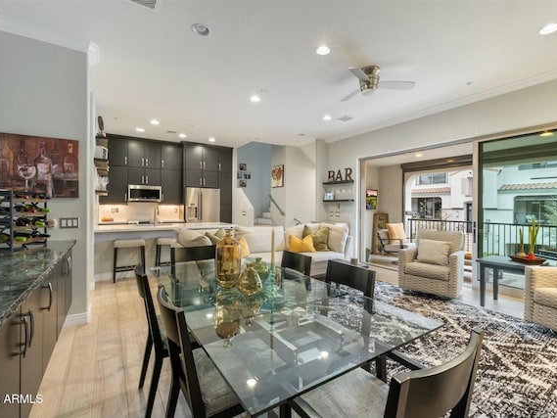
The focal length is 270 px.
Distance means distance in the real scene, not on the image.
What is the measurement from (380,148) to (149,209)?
5986 millimetres

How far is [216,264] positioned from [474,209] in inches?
164

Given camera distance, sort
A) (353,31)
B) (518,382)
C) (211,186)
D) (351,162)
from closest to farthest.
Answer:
(518,382), (353,31), (351,162), (211,186)

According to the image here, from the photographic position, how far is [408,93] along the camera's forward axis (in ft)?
13.0

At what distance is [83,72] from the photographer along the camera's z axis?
293cm

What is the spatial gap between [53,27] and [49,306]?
2.59 metres

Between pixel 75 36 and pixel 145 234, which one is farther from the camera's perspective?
pixel 145 234

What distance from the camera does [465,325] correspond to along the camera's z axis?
289cm

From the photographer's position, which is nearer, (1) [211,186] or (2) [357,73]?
(2) [357,73]

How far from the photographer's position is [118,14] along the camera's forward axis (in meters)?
2.44

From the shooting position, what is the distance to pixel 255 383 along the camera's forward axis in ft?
3.41

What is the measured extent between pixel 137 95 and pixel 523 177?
5.81m

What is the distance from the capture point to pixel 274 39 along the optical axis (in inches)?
108

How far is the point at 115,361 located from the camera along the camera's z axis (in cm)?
231

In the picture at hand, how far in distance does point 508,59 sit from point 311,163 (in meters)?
5.01

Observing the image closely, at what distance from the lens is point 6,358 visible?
3.67 ft

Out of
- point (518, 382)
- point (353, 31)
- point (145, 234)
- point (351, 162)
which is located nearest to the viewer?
point (518, 382)

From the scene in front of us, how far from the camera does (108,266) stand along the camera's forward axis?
4.79 metres

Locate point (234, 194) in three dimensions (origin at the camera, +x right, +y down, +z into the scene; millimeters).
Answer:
(-1257, -424, 7977)

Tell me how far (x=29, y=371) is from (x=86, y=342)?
1.40 meters

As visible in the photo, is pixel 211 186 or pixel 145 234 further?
pixel 211 186

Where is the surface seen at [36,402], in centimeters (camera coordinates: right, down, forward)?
(-157, 126, 183)

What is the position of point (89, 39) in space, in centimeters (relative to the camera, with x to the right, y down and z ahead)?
(-190, -171, 283)
